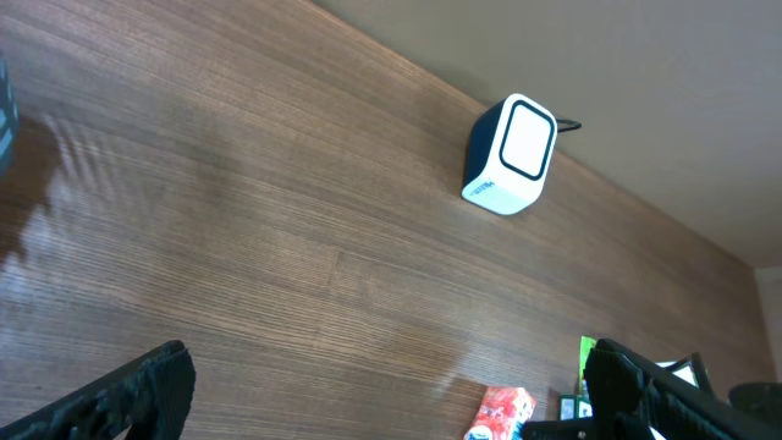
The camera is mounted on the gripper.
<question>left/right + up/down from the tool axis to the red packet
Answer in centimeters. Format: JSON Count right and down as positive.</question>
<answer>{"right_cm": 11.5, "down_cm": 28.2}</answer>
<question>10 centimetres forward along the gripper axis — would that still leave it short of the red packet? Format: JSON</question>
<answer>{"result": true}</answer>
